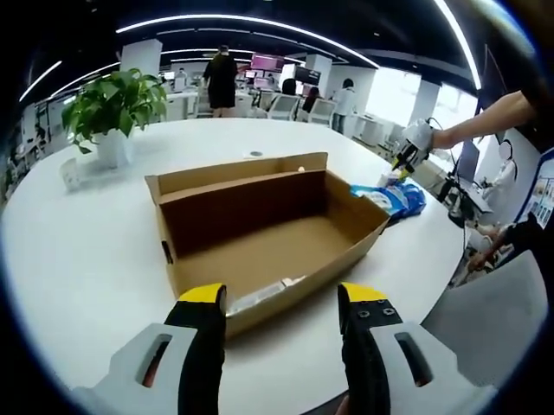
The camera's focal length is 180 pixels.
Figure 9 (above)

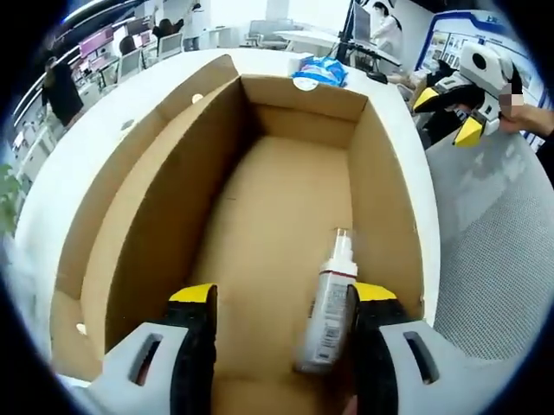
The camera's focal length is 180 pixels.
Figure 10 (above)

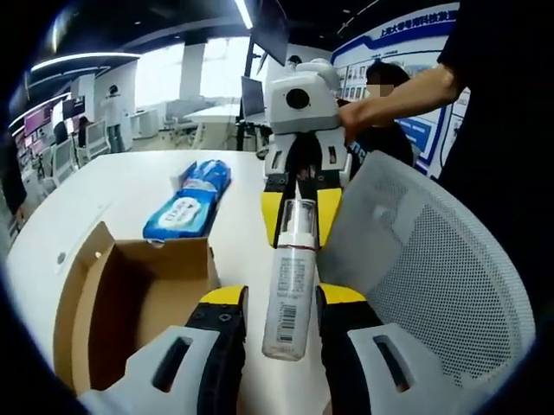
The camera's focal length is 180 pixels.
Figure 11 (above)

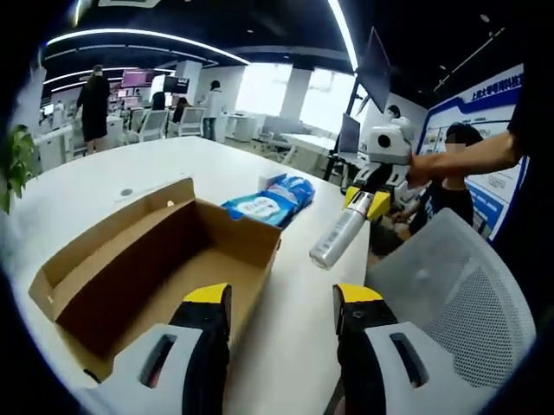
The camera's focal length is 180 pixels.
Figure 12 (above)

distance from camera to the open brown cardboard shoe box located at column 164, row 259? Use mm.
About 219 millimetres
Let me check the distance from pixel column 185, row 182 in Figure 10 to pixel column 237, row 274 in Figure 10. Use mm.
About 87 millimetres
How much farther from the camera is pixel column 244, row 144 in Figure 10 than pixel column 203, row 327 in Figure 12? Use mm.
165 millimetres
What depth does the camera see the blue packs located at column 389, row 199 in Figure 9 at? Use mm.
About 423 millimetres
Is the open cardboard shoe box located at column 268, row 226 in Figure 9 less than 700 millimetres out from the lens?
Yes
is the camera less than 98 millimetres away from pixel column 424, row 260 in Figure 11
No
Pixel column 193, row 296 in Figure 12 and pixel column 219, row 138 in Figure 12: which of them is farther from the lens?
Pixel column 219, row 138 in Figure 12
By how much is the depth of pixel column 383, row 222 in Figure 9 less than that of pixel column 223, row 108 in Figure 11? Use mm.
2345 millimetres
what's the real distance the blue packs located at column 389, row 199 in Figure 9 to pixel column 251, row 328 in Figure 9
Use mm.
About 433 millimetres
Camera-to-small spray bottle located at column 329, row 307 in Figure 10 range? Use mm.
About 114 millimetres
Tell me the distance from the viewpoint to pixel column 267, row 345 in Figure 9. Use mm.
About 161 millimetres
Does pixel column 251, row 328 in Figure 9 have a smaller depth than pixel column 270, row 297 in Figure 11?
No
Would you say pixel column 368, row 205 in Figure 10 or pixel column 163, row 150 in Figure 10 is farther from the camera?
Pixel column 368, row 205 in Figure 10
